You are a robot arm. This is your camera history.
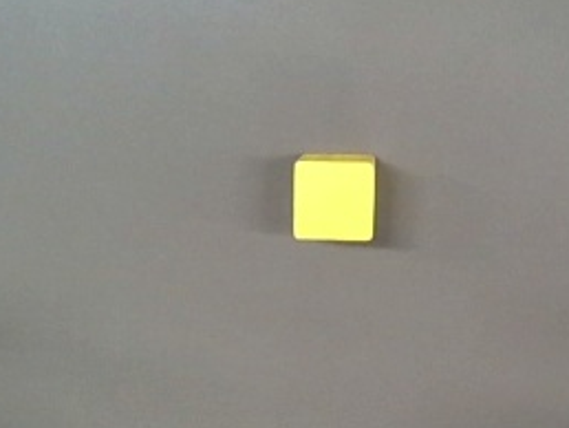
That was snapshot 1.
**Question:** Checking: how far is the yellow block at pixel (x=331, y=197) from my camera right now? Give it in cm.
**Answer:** approx. 53.0cm

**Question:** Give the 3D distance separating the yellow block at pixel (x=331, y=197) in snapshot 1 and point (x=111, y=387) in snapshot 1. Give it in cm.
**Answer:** approx. 22.8cm

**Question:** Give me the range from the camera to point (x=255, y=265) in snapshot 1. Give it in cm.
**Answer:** approx. 59.9cm

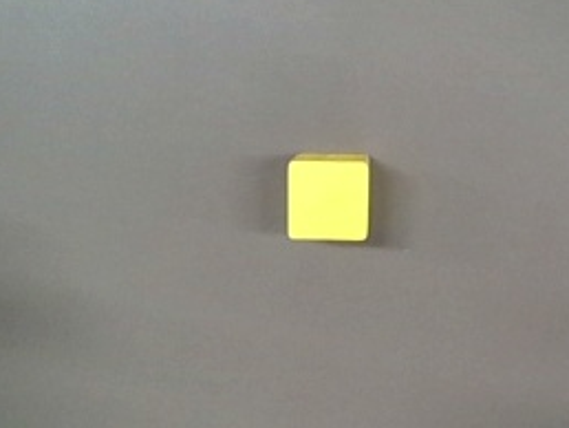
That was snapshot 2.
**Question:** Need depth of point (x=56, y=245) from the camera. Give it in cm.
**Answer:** approx. 61.7cm

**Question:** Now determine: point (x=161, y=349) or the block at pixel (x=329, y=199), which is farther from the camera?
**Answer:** point (x=161, y=349)

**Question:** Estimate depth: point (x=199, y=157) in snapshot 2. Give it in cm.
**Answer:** approx. 59.2cm

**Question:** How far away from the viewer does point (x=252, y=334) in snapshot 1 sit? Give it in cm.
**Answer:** approx. 60.7cm

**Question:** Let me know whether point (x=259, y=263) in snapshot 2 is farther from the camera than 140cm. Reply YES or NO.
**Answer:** NO

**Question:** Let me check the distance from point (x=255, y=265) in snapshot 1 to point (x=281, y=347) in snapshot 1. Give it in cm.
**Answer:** approx. 6.2cm

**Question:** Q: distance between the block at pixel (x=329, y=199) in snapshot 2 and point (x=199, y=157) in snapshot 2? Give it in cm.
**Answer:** approx. 10.8cm

